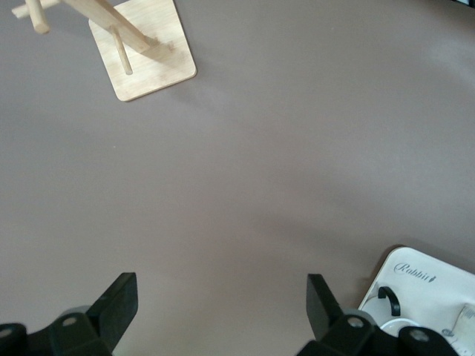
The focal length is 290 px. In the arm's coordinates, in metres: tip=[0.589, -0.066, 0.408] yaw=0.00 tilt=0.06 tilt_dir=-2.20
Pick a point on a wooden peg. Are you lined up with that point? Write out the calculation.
Wooden peg: pixel (37, 14)
Where the gripper would land: (242, 183)
Error right in the picture ≈ -0.145 m
Error up in the picture ≈ 0.185 m
Picture right, in the arm's axes = (cos(yaw), sin(yaw)) = (cos(0.00), sin(0.00)) = (1.000, 0.000)
Picture up, in the arm's axes = (-sin(yaw), cos(yaw)) = (0.000, 1.000)
Move = error right × picture right + error up × picture up = -0.145 × (1.000, 0.000) + 0.185 × (0.000, 1.000) = (-0.145, 0.185) m
New position = tip + move = (0.589, -0.066) + (-0.145, 0.185) = (0.444, 0.119) m
Length of the move = √((-0.145)² + 0.185²) = 0.235 m
Lined up (within 0.02 m)? 0.235 ≥ 0.02, so no
